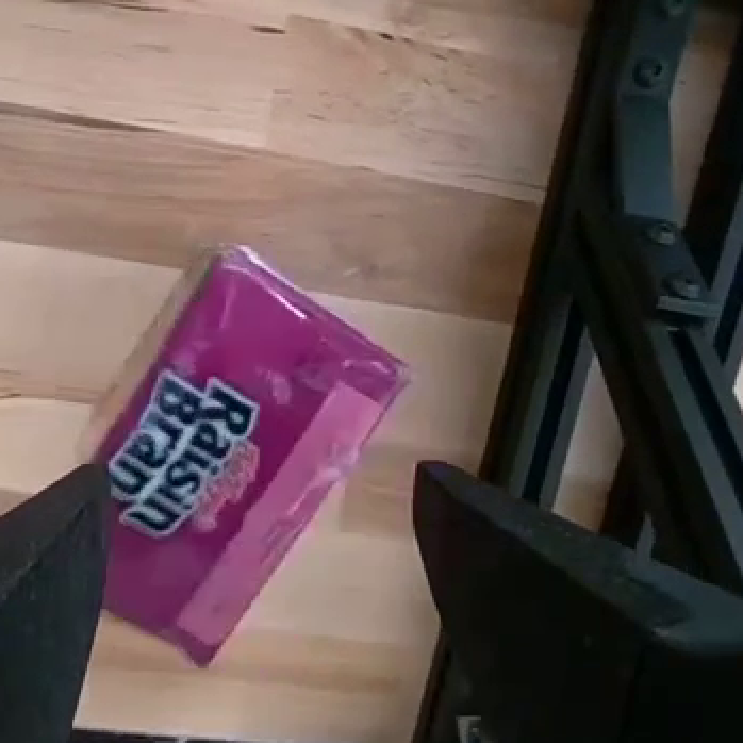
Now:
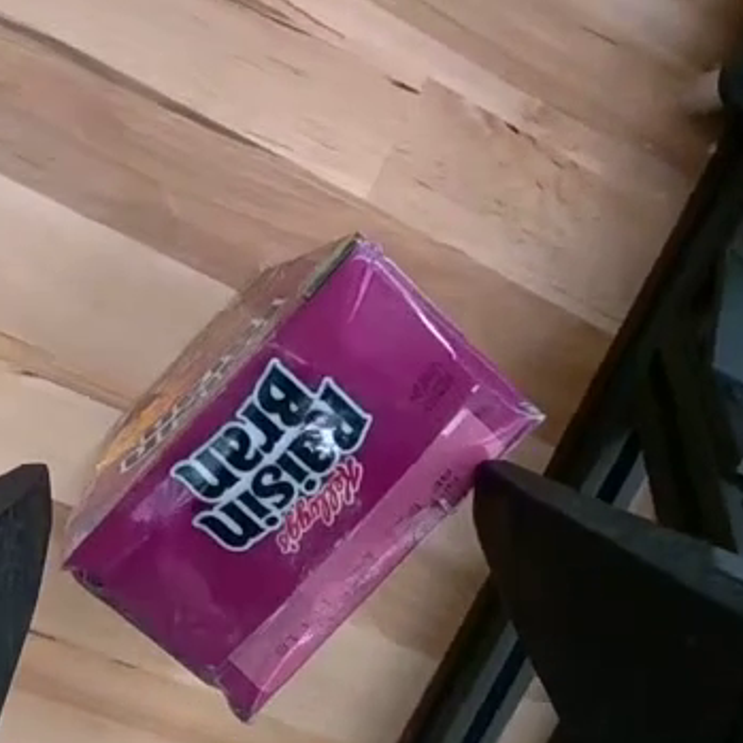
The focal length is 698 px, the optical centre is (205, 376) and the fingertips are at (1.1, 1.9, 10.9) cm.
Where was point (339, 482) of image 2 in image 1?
[239, 464]
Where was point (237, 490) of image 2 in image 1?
[153, 485]
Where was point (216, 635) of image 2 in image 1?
[161, 606]
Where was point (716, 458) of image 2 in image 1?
[638, 302]
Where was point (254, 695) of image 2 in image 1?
[204, 648]
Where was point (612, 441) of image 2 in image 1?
[557, 307]
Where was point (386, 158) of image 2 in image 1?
[270, 103]
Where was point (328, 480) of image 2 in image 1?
[229, 464]
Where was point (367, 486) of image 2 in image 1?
[264, 463]
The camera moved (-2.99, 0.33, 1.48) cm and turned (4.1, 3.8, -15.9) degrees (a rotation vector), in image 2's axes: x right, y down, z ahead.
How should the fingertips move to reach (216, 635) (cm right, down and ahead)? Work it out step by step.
In image 1: (161, 606)
Lens distortion: small
Corrected for the turn = (161, 606) rotated by (-4.1, -3.8, 15.9) degrees = (42, 636)
Shift in x = 42 - 216 = -174 px
Pixels from centre = 42 - 205 = -163 px
Depth = (focal length * move right - pixels from centre * move ahead) / shift = (698 * (-2.99) - (-163) * 1.48) / (-174) = (-2087.02 - (-241.24)) / (-174) = -1845.78 / (-174) = 10.6 cm
Right of the camera = (x - centre x) * depth / focal length = (216 - 205) * 10.6 / 698 = 0.2 cm
Down from the camera = (y - centre y) * depth / focal length = (635 - 376) * 10.6 / 698 = 3.9 cm
Offset = (right, down, depth) - fingertips = (0.2, 3.9, 10.6) - (1.1, 1.9, 10.9) = (-0.9, 2.0, -0.3) cm
If I closed now, would that point be between the fingertips? no
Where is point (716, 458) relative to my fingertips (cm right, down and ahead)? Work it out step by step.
In image 1: (638, 302)
Lens distortion: small
Corrected for the turn = (638, 302) rotated by (-4.1, -3.8, 15.9) degrees = (574, 464)
Shift in x = 574 - 716 = -142 px
Pixels from centre = 574 - 205 = 369 px
Depth = (focal length * move right - pixels from centre * move ahead) / shift = (698 * (-2.99) - 369 * 1.48) / (-142) = (-2087.02 - 546.12) / (-142) = -2633.14 / (-142) = 18.5 cm
Right of the camera ≈ 13.7 cm
Down from the camera ≈ 2.2 cm
Offset = (right, down, depth) - fingertips = (13.7, 2.2, 18.5) - (1.1, 1.9, 10.9) = (12.6, 0.3, 7.6) cm
If I closed now, would that point be between the fingertips? no
